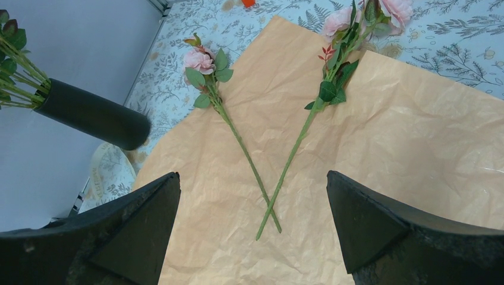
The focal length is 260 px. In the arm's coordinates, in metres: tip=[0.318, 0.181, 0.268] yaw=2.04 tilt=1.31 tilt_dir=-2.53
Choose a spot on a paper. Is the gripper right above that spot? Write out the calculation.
Paper: at (410, 139)
Going straight down, the gripper lands at: (342, 220)
Offset right in the image ≈ 0.103 m
Offset up in the image ≈ 0.092 m
Image right, in the arm's axes = (cos(yaw), sin(yaw)) = (cos(2.04), sin(2.04)) = (-0.452, 0.892)
Image up, in the arm's axes = (-sin(yaw), cos(yaw)) = (-0.892, -0.452)
Move = offset right × image right + offset up × image up = 0.103 × (-0.452, 0.892) + 0.092 × (-0.892, -0.452) = (-0.129, 0.050) m
Target = tip + move = (0.318, 0.181) + (-0.129, 0.050) = (0.189, 0.231) m
Distance to move = √((-0.129)² + 0.050²) = 0.138 m
Lined up (within 0.02 m)? 0.138 ≥ 0.02, so no
